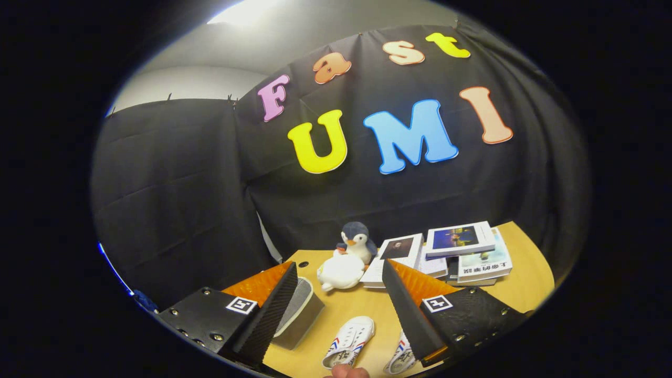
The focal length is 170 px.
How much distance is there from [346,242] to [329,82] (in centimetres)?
92.7

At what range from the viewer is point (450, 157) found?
1.960ft

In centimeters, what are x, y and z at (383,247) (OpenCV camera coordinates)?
(16.9, 23.6, 64.5)

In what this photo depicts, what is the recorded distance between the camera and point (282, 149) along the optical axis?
3.284ft

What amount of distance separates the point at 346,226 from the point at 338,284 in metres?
0.250

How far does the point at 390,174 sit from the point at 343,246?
417mm

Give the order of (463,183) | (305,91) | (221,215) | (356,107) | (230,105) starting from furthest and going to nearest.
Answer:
(230,105)
(221,215)
(305,91)
(356,107)
(463,183)

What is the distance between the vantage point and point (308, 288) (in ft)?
1.363

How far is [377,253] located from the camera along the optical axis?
602 millimetres

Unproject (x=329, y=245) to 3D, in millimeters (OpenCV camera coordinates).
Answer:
(-67, 343, 1000)

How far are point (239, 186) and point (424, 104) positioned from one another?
1351 mm

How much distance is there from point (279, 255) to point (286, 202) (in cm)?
61.3

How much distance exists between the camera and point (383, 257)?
575 millimetres

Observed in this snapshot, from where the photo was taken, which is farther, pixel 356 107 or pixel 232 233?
pixel 232 233

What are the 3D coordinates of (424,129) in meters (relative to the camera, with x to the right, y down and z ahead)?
(0.352, -0.319, 0.612)

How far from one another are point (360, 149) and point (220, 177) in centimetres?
103.3

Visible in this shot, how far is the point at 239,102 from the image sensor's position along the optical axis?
3.720ft

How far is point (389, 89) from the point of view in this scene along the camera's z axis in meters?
0.626

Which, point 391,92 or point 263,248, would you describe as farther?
point 263,248

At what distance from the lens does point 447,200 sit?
0.655 metres

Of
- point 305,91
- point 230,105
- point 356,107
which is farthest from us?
point 230,105

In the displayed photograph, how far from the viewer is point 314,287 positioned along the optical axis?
1.963 ft

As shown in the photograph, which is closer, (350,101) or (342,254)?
(342,254)
